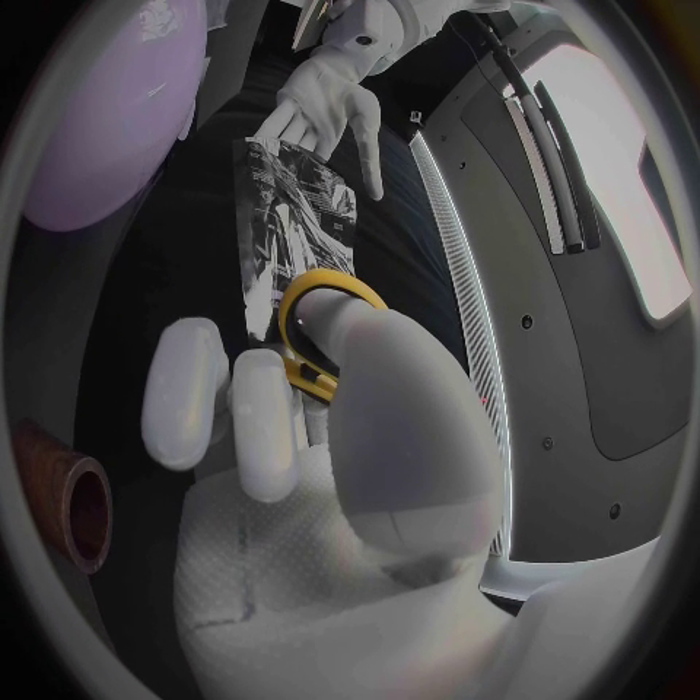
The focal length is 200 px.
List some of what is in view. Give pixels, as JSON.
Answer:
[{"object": "yellow-handled scissors", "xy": [289, 309]}, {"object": "black printed packet", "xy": [298, 234]}, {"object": "pale purple balloon", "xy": [110, 110]}, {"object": "short brown tube", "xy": [66, 511]}]

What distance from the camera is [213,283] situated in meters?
0.537

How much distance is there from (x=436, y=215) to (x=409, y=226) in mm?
600

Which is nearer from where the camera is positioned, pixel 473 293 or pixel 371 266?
pixel 371 266

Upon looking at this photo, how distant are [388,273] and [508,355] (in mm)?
916

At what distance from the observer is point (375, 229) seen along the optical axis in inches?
41.34

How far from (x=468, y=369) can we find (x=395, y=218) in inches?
39.26

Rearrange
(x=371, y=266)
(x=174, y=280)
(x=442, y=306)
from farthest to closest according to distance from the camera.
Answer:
(x=442, y=306) → (x=371, y=266) → (x=174, y=280)

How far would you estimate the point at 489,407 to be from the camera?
1.088m

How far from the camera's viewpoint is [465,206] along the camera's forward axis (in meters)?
1.358

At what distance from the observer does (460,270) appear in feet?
4.532

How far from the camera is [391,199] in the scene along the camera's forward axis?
1255 millimetres

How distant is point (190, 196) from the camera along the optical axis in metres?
0.526

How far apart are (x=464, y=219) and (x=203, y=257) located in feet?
6.027

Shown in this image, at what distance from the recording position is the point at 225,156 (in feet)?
2.060

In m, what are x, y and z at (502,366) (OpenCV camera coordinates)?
(1.045, 0.094, 1.061)

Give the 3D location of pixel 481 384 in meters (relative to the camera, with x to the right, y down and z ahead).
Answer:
(0.946, 0.195, 1.161)

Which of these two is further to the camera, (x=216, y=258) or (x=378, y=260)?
(x=378, y=260)
